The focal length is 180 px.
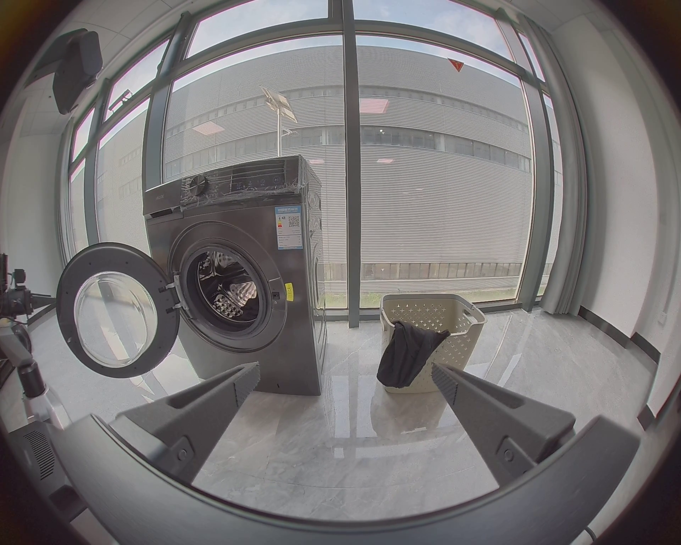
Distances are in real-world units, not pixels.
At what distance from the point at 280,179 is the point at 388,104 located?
36.76 inches

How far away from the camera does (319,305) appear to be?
2.189 ft

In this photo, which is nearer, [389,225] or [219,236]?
[219,236]

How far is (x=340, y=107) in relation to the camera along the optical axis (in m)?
0.839

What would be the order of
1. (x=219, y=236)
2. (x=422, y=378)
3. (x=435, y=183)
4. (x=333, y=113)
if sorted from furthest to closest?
(x=435, y=183) → (x=333, y=113) → (x=422, y=378) → (x=219, y=236)

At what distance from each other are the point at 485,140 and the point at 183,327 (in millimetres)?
1928

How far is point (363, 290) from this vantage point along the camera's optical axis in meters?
1.205

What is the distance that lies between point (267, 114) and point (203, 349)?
4.164ft

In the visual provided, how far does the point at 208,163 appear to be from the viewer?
92.3 cm

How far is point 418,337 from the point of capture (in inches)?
20.53

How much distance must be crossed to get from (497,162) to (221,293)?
1.874m

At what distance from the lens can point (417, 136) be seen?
0.872 m

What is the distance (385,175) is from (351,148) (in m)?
0.251

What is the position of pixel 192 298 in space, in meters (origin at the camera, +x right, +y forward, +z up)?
(-0.524, 0.539, -0.093)

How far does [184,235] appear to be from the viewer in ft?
1.502

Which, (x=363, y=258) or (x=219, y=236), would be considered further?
(x=363, y=258)

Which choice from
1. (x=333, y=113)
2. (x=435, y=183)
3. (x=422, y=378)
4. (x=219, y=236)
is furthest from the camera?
(x=435, y=183)

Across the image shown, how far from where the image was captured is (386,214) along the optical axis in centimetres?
103.9

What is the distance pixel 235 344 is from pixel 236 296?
33.4cm

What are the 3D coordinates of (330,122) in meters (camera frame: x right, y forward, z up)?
(-0.062, 0.867, 0.843)

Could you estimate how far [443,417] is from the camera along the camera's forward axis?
1.706ft

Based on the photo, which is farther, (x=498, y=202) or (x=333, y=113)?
(x=498, y=202)

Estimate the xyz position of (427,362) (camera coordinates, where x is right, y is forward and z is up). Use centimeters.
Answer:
(30.9, 58.1, -32.3)
